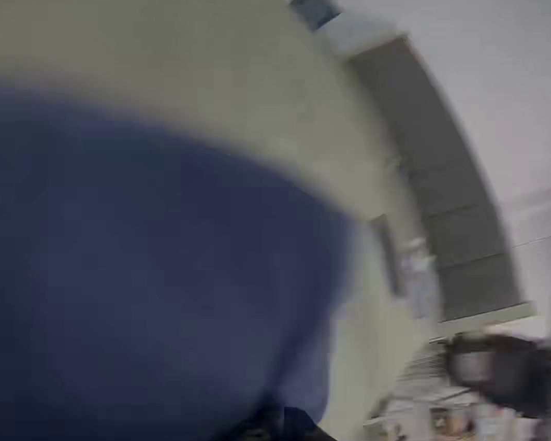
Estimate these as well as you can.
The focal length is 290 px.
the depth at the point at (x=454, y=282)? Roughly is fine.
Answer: approx. 76 cm
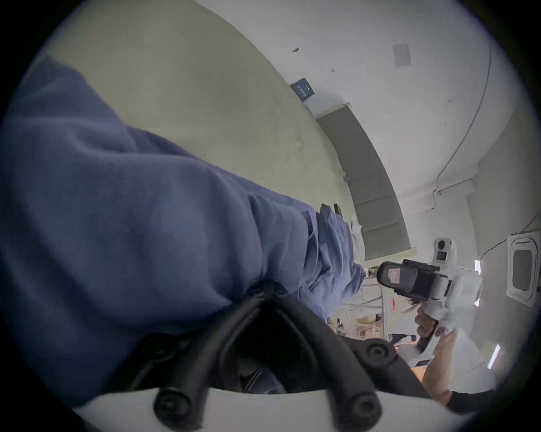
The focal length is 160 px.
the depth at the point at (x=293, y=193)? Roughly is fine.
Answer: approx. 25 cm
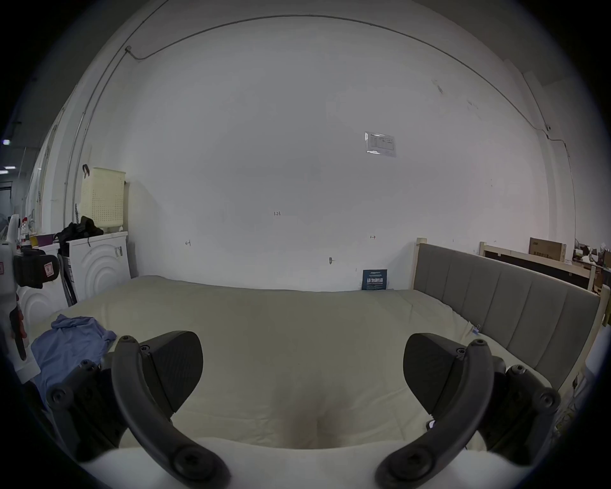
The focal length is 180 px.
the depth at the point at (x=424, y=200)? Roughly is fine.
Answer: approx. 111 cm
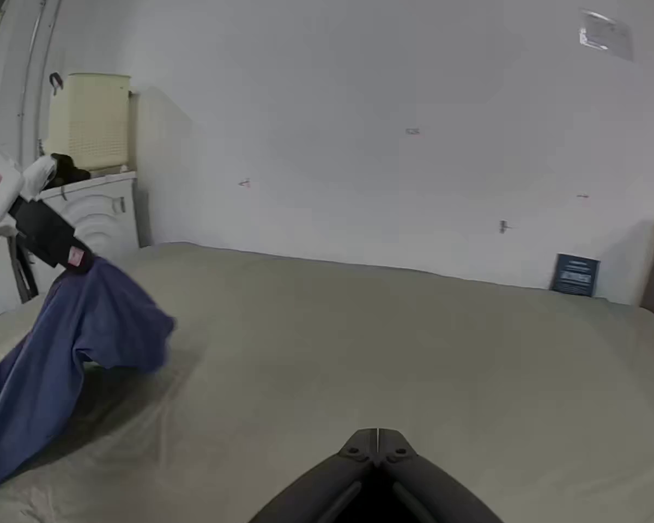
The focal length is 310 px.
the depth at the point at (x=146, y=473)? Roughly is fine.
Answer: approx. 29 cm
